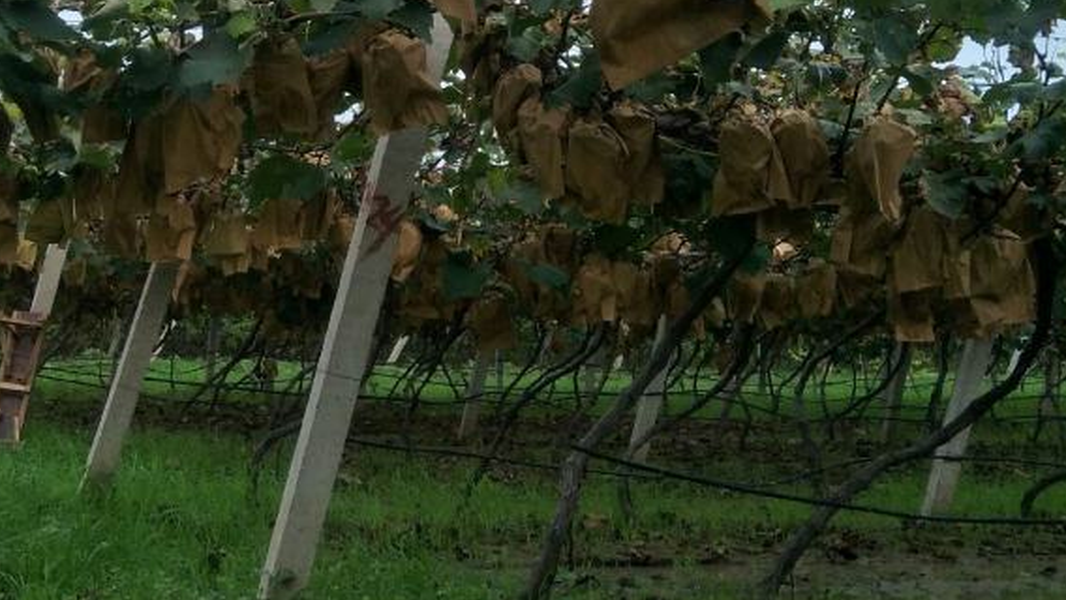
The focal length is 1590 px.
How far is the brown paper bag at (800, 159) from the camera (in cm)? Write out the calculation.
Edge pixels: (790, 110), (812, 205)
True span ≈ 31.5 cm
Span in pixels = sqrt((812 - 790)^2 + (205 - 110)^2) = 98 px
Distance from the camera = focal length * true span / span in pixels = 1590 * 31.5 / 98 = 511.1 cm
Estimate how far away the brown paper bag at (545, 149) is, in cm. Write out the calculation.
Edge pixels: (544, 101), (544, 195)
True span ≈ 27.9 cm
Span in pixels = 195 - 101 = 94 px
Distance from the camera = focal length * true span / span in pixels = 1590 * 27.9 / 94 = 471.9 cm
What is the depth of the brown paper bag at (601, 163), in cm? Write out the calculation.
Edge pixels: (595, 119), (599, 219)
True span ≈ 30.9 cm
Span in pixels = sqrt((599 - 595)^2 + (219 - 119)^2) = 100 px
Distance from the camera = focal length * true span / span in pixels = 1590 * 30.9 / 100 = 491.3 cm
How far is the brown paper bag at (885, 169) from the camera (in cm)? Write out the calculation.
Edge pixels: (891, 117), (866, 213)
True span ≈ 29.9 cm
Span in pixels = sqrt((891 - 866)^2 + (213 - 117)^2) = 99 px
Distance from the camera = focal length * true span / span in pixels = 1590 * 29.9 / 99 = 480.2 cm
